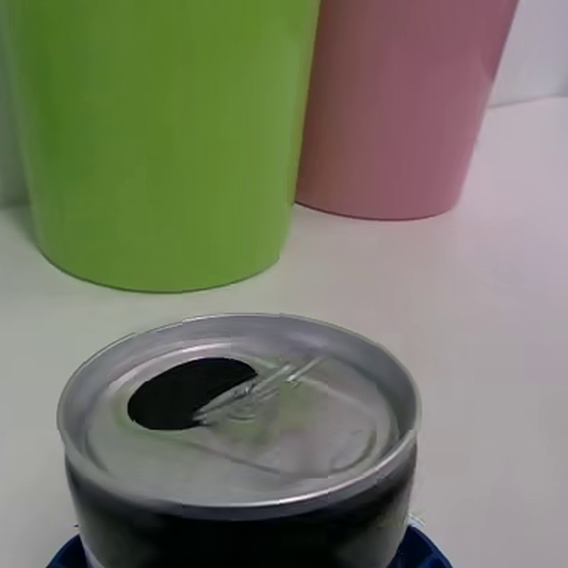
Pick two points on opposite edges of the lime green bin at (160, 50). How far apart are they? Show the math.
True size ≈ 13.8 cm
Edges: (11, 69), (309, 69)
Size in the image = 309 − 11 = 298 px
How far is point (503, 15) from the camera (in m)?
0.340
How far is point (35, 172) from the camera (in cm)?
29.5
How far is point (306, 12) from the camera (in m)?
0.266
